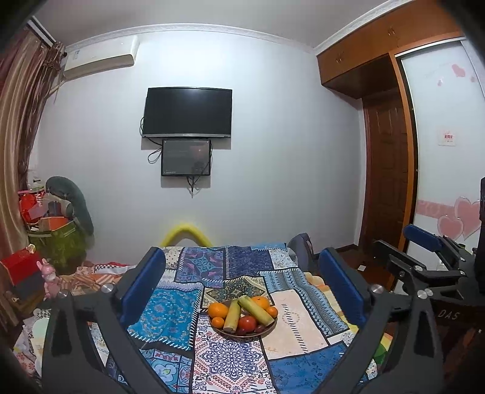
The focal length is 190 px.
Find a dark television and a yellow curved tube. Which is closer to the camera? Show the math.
Dark television: pixel (184, 158), depth ≈ 137.4 cm
Yellow curved tube: pixel (202, 241), depth ≈ 154.0 cm
Comparison: 137.4 < 154.0
Closer to the camera: dark television
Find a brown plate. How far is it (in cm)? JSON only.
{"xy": [246, 313], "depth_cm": 44.4}
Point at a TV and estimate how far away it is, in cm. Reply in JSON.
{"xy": [174, 111], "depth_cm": 130.7}
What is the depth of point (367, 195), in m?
1.96
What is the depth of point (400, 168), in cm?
145.8
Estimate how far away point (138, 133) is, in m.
1.31
